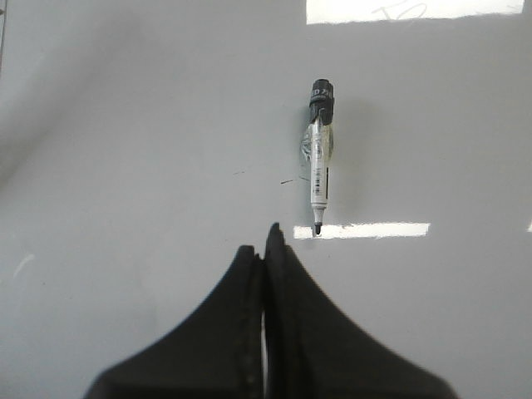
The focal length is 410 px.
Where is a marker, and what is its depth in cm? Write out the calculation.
Position in the image: (322, 99)
Edge pixels: (318, 234), (321, 79)
Size in the image = √((321 - 318)² + (234 - 79)²) = 155 px
Physical size ≈ 13.8 cm
Distance from the camera = focal length × physical size / size in the image = 410 × 13.8 / 155 = 36.5 cm
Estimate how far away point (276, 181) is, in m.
0.378
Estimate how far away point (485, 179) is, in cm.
37.7
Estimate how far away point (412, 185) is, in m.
0.376
